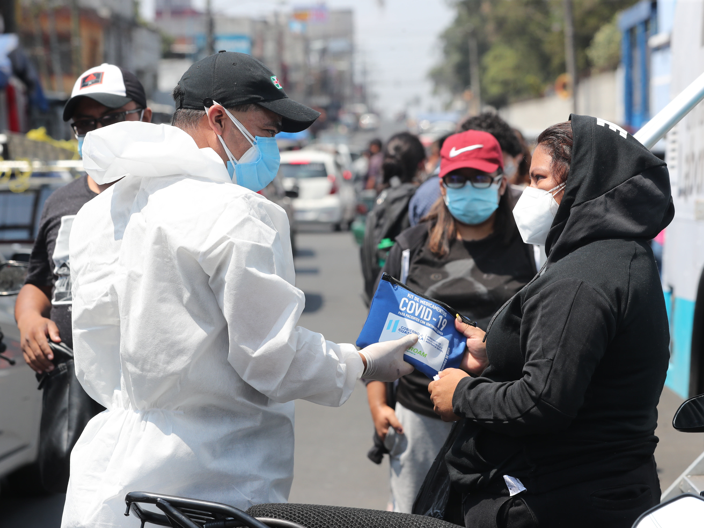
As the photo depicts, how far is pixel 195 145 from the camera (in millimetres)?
2019

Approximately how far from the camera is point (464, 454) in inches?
84.4

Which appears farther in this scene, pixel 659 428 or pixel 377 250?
pixel 659 428

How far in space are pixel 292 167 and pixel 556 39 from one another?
3150 cm

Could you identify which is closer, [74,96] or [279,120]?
[279,120]

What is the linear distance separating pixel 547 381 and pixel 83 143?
128 cm

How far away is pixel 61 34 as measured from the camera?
41.2m

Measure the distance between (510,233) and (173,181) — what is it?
1.62 m

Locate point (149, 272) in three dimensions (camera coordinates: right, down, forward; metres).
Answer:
(-0.48, 0.02, 1.90)

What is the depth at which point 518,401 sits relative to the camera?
193 centimetres

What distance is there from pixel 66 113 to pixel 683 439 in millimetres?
4651

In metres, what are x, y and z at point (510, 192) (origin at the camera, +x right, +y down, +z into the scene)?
(0.67, -0.30, 3.44)

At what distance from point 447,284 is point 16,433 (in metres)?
2.86

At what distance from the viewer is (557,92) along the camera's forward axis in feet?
134

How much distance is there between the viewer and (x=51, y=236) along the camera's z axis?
3.11 meters

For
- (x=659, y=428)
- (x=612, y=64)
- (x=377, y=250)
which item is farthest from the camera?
(x=612, y=64)

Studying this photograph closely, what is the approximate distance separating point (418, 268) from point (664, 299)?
1.21 meters

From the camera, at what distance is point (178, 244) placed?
1858 mm

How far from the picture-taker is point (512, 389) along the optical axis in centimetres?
196

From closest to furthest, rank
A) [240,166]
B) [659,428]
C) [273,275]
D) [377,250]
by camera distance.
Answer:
[273,275] → [240,166] → [377,250] → [659,428]

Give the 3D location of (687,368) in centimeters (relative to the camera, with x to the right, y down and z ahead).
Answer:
(181, 57, 437)

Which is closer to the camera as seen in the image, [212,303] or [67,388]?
[212,303]

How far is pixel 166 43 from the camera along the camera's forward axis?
228ft
